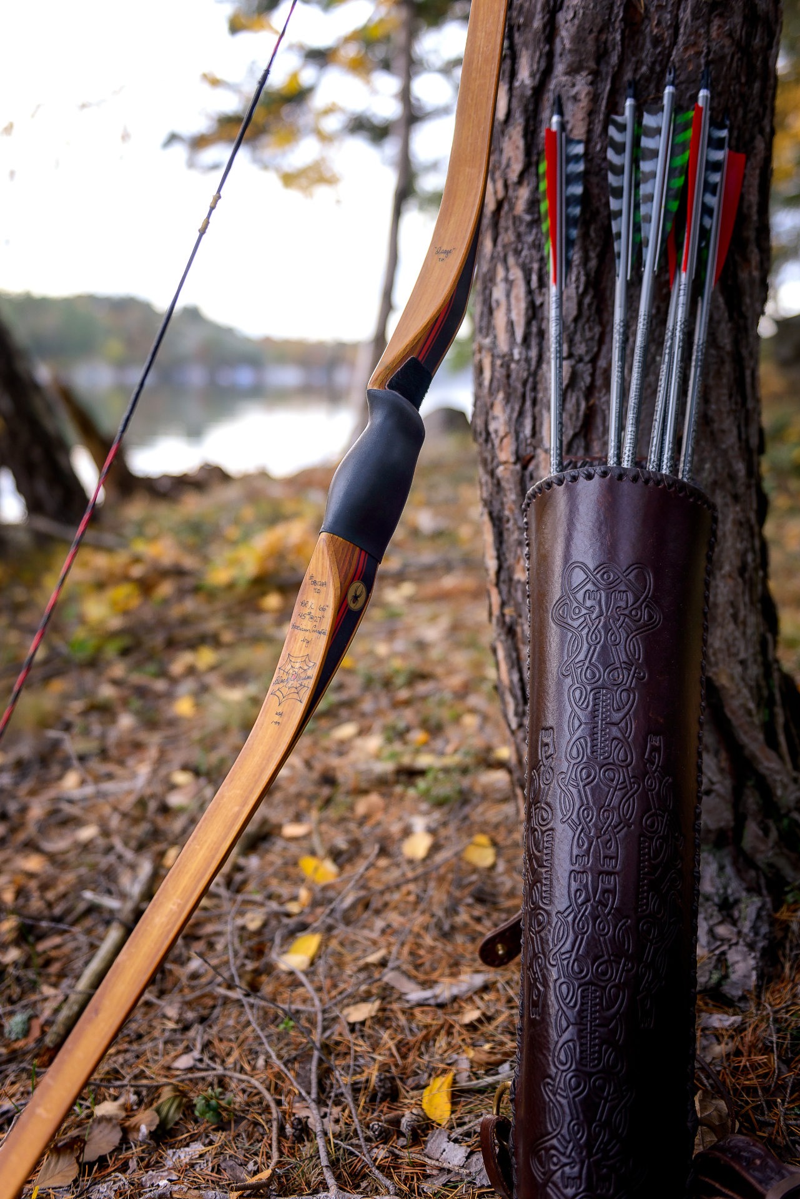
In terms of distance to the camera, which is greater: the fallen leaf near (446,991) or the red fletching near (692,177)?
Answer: the fallen leaf
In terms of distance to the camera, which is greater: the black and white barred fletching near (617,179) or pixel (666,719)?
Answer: the black and white barred fletching near (617,179)
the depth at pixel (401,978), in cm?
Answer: 68.3 cm
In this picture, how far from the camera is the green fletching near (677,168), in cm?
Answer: 57.9 cm
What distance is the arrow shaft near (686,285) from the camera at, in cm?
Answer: 57.9 cm
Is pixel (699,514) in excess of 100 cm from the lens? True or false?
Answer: false
